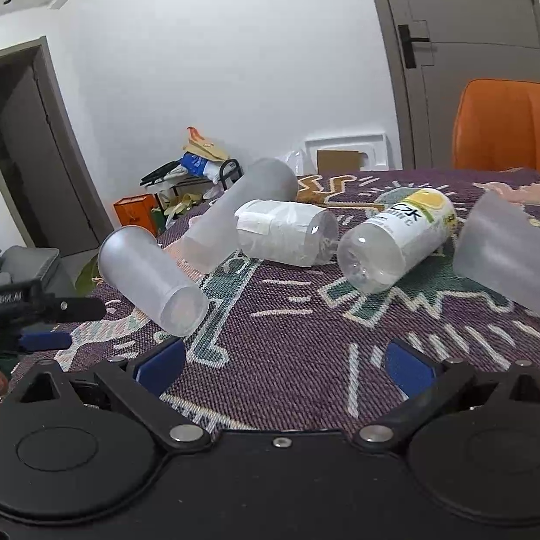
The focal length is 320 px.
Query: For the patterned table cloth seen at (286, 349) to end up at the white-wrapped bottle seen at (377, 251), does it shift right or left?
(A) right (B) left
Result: A
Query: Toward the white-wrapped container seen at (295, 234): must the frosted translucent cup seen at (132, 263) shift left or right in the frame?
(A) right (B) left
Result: A
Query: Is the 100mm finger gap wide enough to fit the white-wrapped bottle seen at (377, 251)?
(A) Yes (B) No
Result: A
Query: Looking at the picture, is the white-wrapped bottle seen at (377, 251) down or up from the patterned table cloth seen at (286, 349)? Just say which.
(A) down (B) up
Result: B
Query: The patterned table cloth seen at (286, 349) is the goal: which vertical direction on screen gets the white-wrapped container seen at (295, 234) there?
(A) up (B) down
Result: B
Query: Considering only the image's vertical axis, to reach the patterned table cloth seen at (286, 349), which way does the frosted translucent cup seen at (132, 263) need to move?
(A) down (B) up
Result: A
